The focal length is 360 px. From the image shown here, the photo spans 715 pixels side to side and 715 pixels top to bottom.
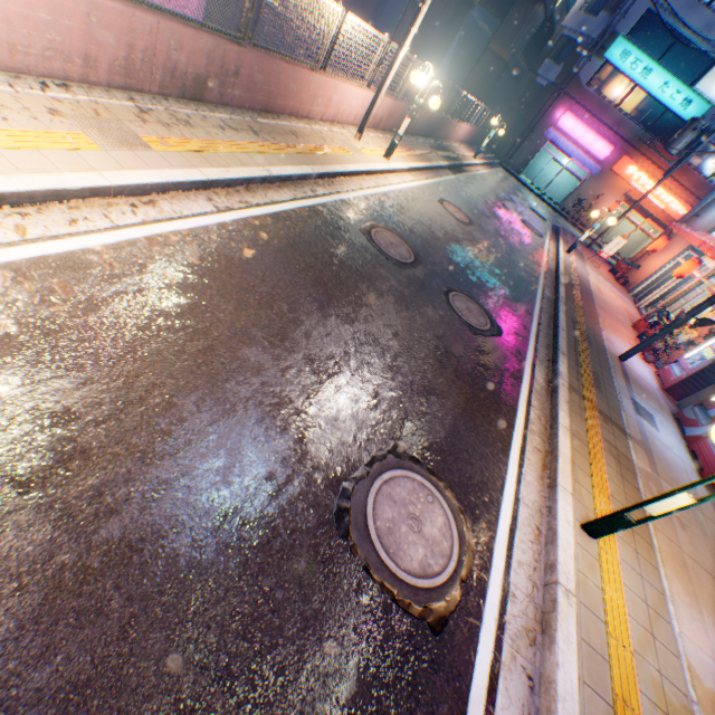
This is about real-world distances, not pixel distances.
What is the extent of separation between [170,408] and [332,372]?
174cm

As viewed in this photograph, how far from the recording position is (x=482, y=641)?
2992 mm

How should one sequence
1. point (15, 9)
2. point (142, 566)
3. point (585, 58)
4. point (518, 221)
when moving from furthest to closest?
point (585, 58)
point (518, 221)
point (15, 9)
point (142, 566)

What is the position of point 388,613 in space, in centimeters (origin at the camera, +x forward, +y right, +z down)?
(275, 24, 197)

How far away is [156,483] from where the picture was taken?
2512mm

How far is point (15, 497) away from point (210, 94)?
23.0ft

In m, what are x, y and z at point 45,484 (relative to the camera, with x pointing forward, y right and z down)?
(2.20, -1.92, 0.78)

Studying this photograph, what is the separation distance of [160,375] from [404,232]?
6.61 meters

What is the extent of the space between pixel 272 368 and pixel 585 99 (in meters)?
34.4

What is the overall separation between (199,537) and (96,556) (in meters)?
0.57

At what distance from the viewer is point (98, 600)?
200 centimetres

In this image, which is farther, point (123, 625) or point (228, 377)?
point (228, 377)

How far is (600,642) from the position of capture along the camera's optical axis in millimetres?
3346

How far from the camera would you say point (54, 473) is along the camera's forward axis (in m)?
2.26

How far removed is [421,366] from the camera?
201 inches

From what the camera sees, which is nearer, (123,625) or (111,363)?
(123,625)

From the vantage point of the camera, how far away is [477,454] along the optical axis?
14.8 ft

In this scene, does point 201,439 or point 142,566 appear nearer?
point 142,566

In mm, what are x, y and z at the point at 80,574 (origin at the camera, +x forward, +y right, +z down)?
(2033, -1573, 1236)

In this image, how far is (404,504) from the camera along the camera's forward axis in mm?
3471

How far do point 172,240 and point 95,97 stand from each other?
2.63 metres

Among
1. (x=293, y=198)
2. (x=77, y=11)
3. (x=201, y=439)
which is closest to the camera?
(x=201, y=439)

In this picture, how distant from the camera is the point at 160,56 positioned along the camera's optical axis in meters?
5.29
